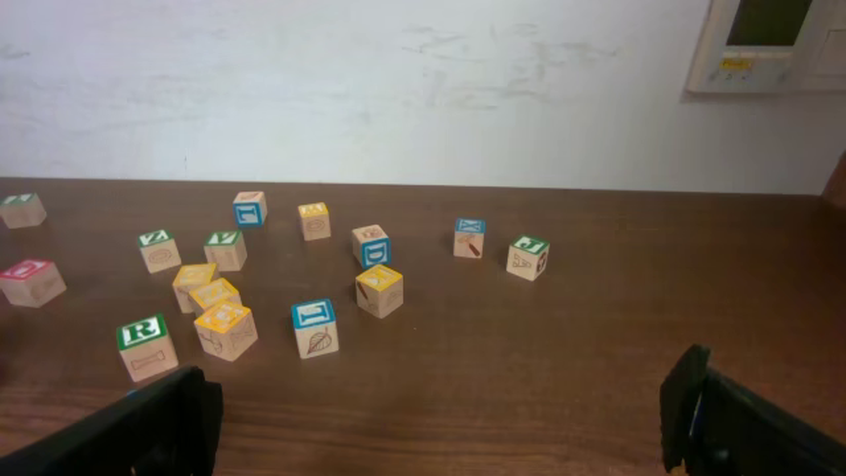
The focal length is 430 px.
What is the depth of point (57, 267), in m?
0.43
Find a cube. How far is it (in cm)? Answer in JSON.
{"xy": [315, 331], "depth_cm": 32.3}
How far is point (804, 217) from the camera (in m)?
0.56
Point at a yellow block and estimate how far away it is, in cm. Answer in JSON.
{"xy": [221, 317], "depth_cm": 32.6}
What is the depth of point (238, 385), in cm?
30.8
